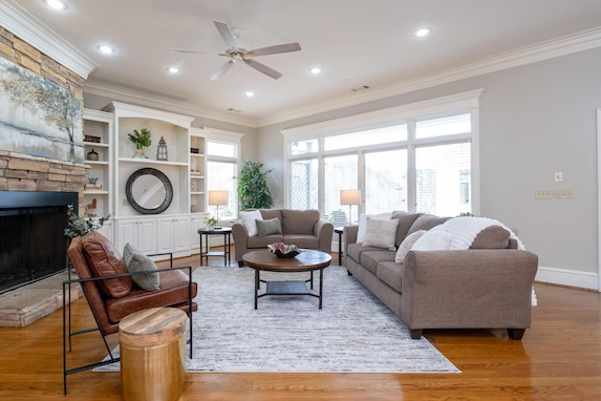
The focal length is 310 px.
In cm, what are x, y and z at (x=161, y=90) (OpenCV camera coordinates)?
(-250, -196, 550)

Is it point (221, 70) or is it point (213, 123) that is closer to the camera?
point (221, 70)

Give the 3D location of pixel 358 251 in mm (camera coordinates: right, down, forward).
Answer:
(724, 646, 3940)

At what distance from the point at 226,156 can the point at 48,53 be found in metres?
3.79

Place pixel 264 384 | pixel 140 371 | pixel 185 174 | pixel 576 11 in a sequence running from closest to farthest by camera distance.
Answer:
1. pixel 140 371
2. pixel 264 384
3. pixel 576 11
4. pixel 185 174

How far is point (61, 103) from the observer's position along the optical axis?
3711mm

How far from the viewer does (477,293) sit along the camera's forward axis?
242 centimetres

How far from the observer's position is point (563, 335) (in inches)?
101

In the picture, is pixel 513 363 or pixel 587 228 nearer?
pixel 513 363

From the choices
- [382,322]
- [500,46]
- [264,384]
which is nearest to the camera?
[264,384]

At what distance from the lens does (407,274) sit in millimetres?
2481

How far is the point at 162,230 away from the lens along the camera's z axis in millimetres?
5521

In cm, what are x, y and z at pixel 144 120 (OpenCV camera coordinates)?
(-292, -149, 571)

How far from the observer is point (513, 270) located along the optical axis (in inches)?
94.8

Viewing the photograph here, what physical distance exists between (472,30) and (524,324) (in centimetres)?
321

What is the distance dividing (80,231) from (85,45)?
2.48 meters

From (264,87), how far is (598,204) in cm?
490

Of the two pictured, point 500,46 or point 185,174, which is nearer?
point 500,46

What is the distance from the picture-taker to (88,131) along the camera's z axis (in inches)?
201

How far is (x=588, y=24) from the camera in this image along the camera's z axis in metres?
3.67

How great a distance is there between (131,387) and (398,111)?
5249mm

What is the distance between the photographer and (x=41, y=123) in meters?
3.37

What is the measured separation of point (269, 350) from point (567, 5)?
14.3 feet
